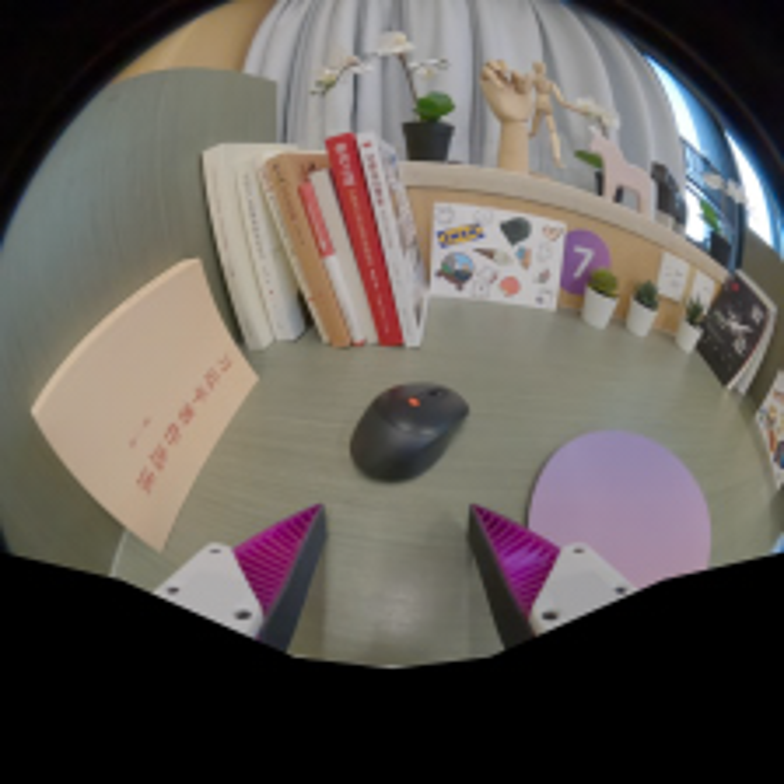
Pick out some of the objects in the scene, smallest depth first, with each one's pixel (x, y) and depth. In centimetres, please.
1. black computer mouse: [407, 428]; 21.8 cm
2. white book: [260, 162]; 22.1 cm
3. red book: [344, 159]; 22.2 cm
4. white book: [222, 187]; 22.5 cm
5. brown book: [281, 176]; 22.8 cm
6. white book: [327, 201]; 25.3 cm
7. white book: [393, 211]; 26.4 cm
8. white book: [278, 285]; 32.3 cm
9. small potted plant: [600, 295]; 37.7 cm

